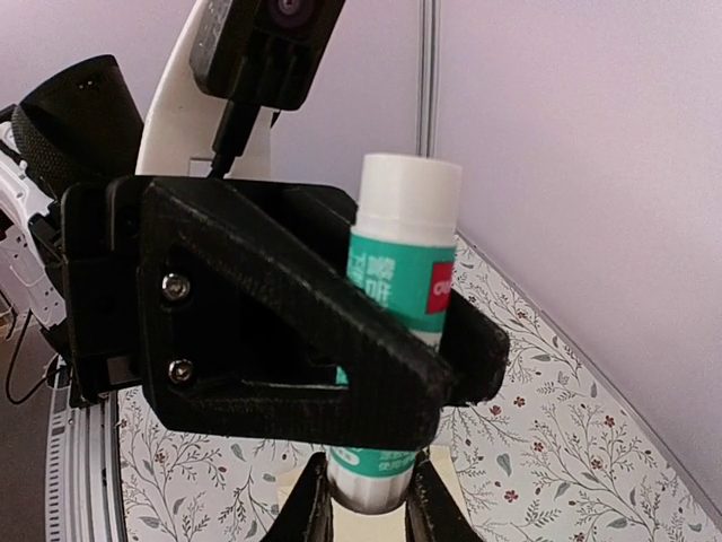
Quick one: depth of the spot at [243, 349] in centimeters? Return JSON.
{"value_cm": 9.4}
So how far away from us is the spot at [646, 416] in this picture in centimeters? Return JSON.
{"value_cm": 44.6}
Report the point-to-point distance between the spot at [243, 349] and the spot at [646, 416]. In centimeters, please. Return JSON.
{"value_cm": 61.8}
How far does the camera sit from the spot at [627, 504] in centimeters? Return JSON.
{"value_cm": 35.0}
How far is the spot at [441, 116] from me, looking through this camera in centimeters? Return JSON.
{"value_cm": 76.2}
